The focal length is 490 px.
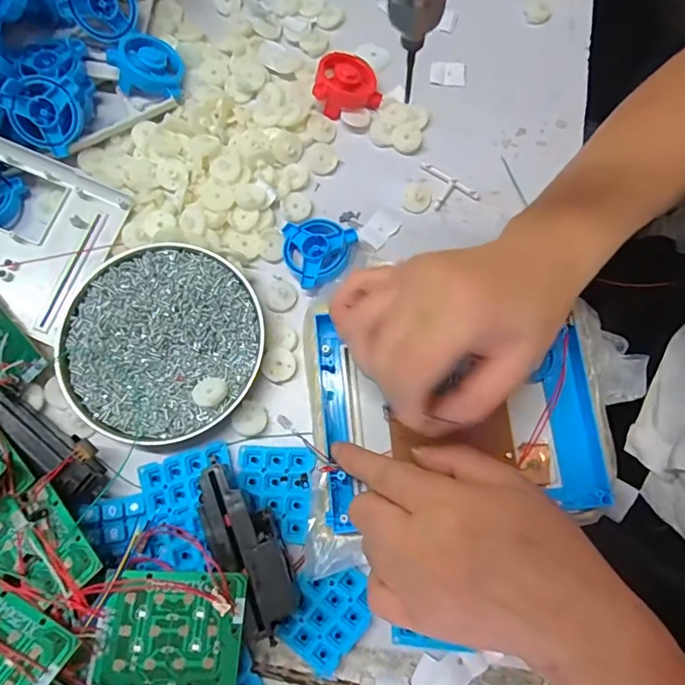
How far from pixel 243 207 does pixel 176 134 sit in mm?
83

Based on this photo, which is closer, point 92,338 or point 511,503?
point 511,503

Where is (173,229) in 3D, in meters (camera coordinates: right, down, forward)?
(-0.123, -0.082, 0.359)

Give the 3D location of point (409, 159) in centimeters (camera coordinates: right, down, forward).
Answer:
(5.4, -14.6, 39.2)

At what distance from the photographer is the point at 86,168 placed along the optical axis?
38.4 cm

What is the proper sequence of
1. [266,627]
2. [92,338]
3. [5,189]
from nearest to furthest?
[266,627]
[92,338]
[5,189]

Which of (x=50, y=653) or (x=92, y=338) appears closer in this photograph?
(x=50, y=653)

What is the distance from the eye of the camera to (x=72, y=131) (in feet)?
1.23

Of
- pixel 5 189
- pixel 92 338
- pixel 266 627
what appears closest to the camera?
pixel 266 627

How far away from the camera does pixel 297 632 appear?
0.30 metres

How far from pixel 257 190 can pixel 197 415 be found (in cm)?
17.2

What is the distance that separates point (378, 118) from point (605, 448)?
0.29m

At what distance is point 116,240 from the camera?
360 millimetres

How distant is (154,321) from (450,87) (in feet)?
0.99

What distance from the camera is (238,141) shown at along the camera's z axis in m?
0.38

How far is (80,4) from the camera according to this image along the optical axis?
370mm

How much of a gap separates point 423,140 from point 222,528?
319 millimetres

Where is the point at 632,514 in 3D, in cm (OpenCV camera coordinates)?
(21.7, 12.9, 36.9)

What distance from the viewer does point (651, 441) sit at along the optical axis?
1.178ft

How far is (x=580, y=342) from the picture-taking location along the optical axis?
1.023ft

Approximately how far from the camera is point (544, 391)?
0.31 m

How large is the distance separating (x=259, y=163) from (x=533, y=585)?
1.076 ft

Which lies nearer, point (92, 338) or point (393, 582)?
point (393, 582)
